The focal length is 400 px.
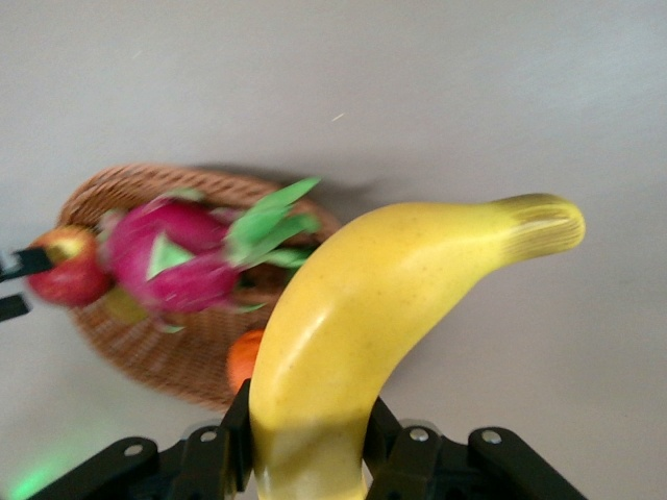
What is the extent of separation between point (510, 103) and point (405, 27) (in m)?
0.10

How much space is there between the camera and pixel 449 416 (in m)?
0.42

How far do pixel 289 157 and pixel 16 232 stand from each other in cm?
38.6

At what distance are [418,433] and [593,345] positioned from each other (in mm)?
330

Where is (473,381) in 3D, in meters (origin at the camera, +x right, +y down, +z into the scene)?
(0.139, 0.131, 0.405)

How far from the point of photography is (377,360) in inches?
4.30

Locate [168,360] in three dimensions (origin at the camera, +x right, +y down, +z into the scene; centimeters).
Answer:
(-18.8, 12.3, 45.1)

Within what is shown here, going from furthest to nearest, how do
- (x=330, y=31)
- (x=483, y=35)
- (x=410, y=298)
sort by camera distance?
(x=330, y=31), (x=483, y=35), (x=410, y=298)

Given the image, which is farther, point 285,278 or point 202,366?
point 202,366

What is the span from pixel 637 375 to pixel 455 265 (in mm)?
368

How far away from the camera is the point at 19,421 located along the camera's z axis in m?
0.62

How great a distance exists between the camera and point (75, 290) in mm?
372

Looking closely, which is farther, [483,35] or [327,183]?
[327,183]

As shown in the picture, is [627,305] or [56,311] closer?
[627,305]

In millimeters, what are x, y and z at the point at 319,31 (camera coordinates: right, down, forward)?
(-14, -189, 344)

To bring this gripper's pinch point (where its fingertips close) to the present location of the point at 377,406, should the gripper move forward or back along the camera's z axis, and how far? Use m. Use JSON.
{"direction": "back", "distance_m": 0.031}

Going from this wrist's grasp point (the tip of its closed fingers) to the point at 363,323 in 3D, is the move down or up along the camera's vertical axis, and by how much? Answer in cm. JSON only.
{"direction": "up", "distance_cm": 4.1}

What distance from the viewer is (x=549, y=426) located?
0.40 meters

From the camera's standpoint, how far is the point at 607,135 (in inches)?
12.32

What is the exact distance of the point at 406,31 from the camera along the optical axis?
327mm

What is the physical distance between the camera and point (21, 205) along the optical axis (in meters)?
0.49

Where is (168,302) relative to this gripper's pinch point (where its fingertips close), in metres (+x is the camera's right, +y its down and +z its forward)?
(-0.127, -0.018, 0.166)

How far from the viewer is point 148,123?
41.1 cm

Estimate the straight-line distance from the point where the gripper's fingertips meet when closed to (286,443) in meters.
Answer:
0.05

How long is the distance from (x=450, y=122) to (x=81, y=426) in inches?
25.54

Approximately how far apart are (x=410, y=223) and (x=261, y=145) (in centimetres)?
30.8

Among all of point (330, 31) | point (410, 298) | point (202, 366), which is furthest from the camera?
point (202, 366)
